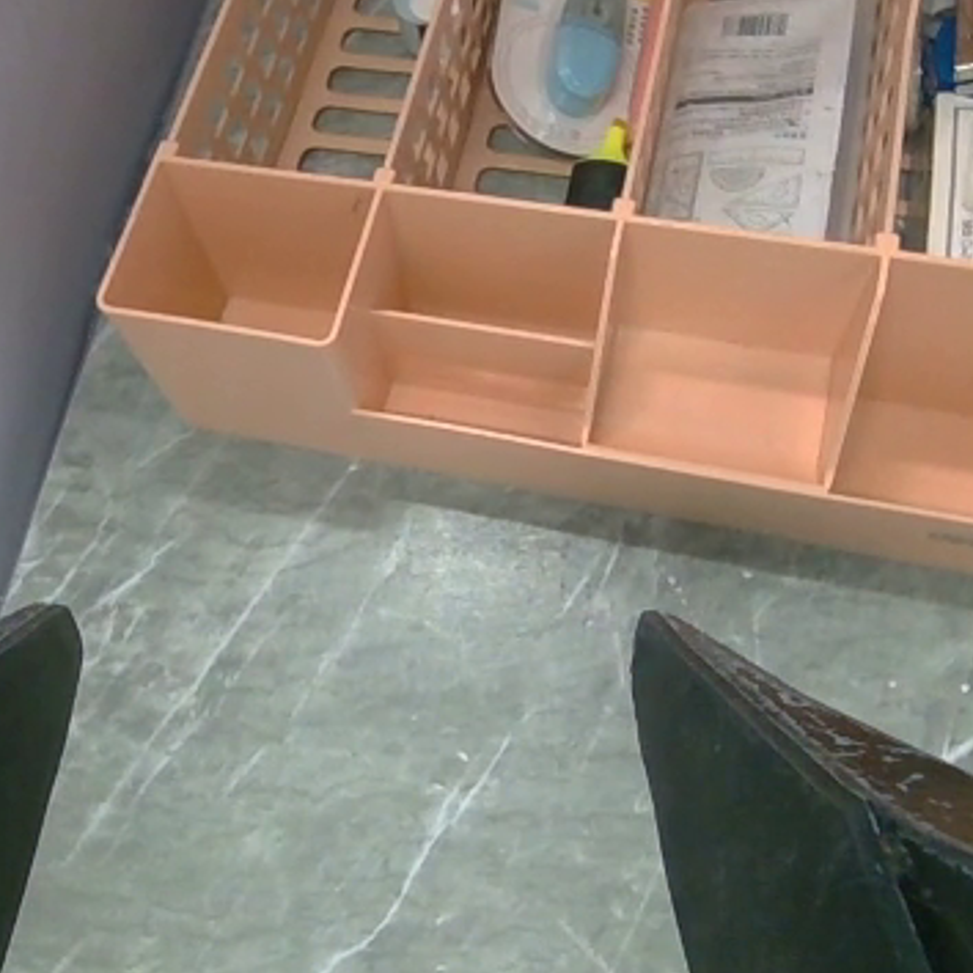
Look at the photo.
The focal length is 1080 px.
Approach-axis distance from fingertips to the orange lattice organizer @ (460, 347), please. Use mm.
About 207 millimetres.
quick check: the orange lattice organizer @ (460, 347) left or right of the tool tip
The answer is right.
